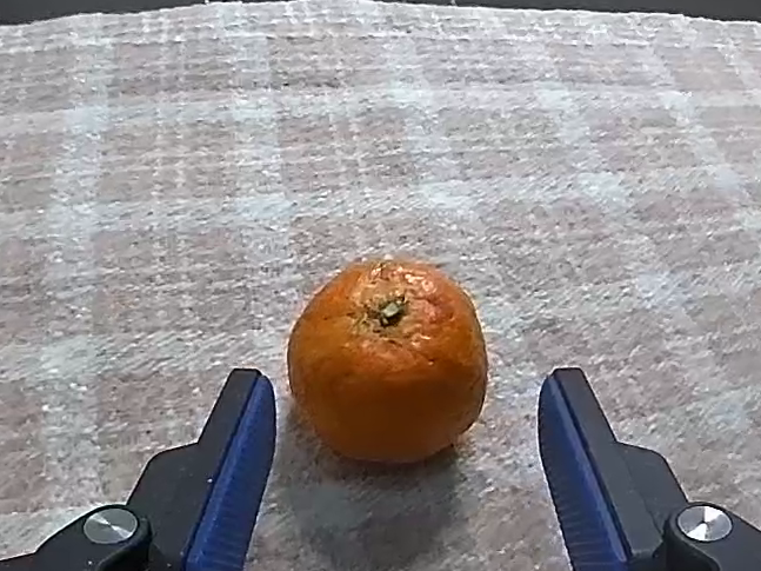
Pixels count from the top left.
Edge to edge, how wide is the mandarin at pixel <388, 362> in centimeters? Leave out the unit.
3.7
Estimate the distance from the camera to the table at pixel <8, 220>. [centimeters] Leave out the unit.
16.1
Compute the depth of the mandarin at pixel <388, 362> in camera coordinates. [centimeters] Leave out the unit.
12.4
